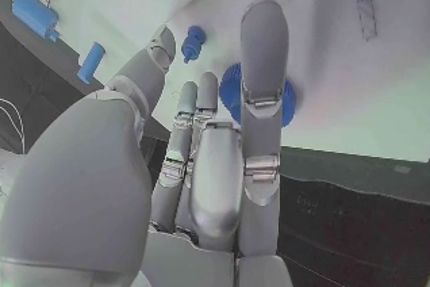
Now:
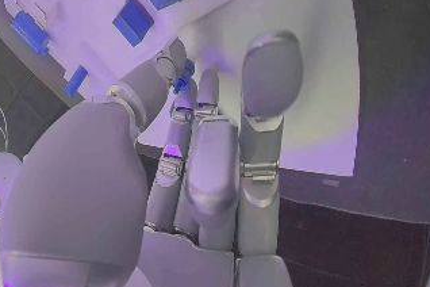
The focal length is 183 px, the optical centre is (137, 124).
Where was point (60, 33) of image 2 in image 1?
[67, 6]
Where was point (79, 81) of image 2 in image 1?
[95, 63]
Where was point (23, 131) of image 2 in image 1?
[43, 128]
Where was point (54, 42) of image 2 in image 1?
[63, 22]
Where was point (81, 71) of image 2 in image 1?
[97, 49]
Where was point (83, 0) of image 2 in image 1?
out of view
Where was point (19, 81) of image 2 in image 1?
[36, 78]
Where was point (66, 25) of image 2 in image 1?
out of view
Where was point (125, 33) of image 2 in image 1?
out of view
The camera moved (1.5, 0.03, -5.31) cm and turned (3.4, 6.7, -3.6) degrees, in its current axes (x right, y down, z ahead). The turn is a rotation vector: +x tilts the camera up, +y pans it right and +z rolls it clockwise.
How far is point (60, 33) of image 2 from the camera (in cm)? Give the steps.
Match in image 1: (67, 6)
Lens distortion: too large to triangulate
Depth by eye ≈ 23.7 cm
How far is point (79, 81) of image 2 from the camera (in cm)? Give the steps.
Match in image 1: (95, 63)
Lens distortion: too large to triangulate
Depth by eye ≈ 24.7 cm
